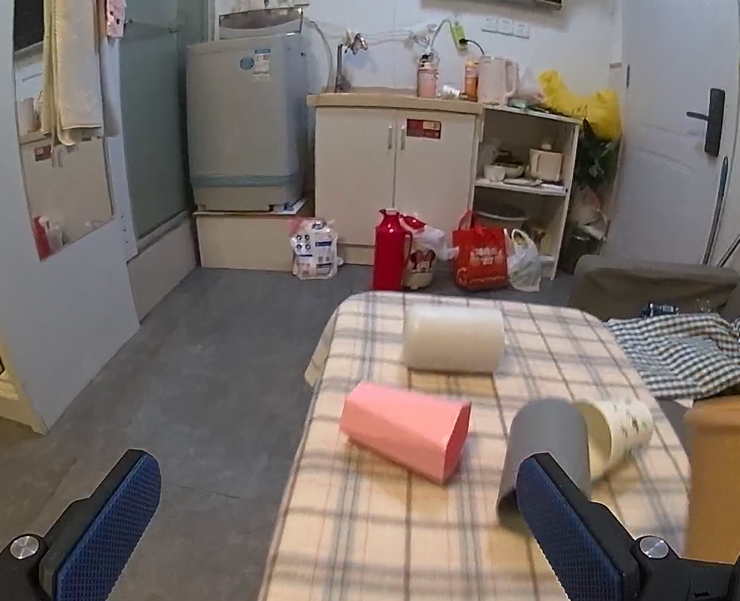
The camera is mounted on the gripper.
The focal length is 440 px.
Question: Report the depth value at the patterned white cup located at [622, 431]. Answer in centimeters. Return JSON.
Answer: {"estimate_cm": 30.4}

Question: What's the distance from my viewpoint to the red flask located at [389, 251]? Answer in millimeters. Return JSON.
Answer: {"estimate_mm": 1672}

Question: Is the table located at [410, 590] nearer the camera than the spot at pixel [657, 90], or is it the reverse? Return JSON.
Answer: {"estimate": "table located at [410, 590]"}

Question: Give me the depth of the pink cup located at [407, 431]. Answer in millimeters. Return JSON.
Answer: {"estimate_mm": 314}

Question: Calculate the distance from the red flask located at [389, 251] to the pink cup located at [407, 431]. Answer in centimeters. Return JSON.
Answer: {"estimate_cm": 138.8}

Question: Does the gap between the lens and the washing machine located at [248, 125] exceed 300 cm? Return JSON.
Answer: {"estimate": false}

